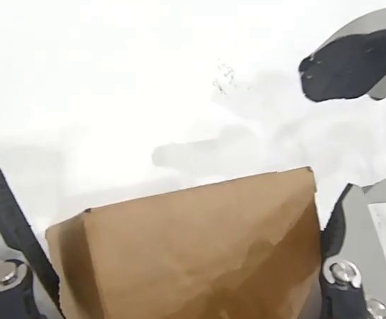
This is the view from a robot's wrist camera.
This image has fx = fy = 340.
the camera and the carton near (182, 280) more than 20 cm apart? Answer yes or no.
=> No.
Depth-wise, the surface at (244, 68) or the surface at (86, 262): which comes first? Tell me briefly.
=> It looks like the surface at (86, 262) is nearer.
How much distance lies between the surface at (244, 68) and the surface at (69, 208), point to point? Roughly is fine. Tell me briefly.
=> 16 cm or so.
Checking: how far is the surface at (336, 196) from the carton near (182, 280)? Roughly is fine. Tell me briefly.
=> About 21 cm, straight-line.
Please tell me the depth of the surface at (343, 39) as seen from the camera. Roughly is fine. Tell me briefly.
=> About 14 cm.
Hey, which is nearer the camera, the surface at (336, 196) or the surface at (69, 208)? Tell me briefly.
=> Looks like the surface at (69, 208).
